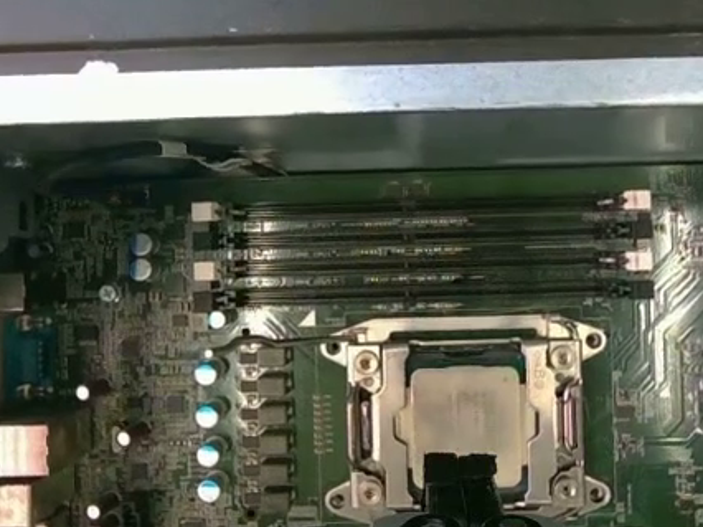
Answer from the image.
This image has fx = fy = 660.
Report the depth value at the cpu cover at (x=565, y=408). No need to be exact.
approx. 23 centimetres
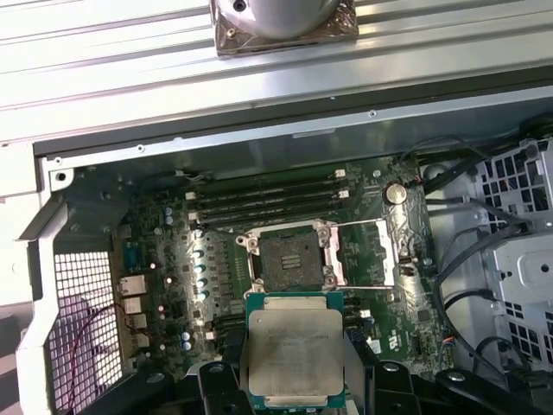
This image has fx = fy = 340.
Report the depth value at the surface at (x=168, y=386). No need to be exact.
approx. 10 centimetres
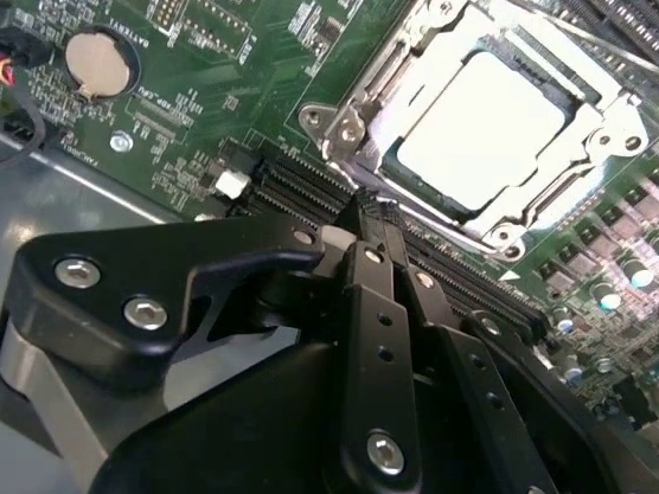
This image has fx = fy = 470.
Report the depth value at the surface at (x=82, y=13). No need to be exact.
approx. 15 centimetres
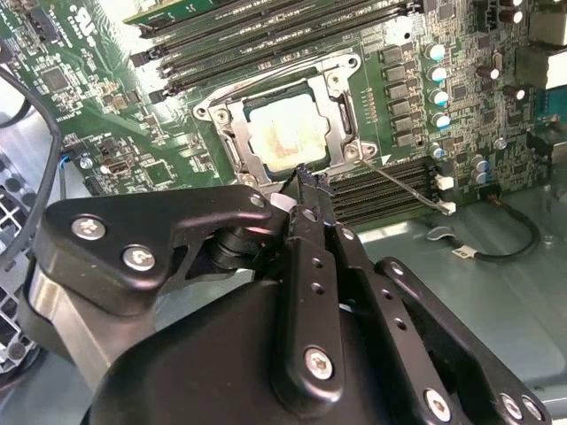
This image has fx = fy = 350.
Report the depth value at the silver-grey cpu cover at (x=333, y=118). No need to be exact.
approx. 21 centimetres
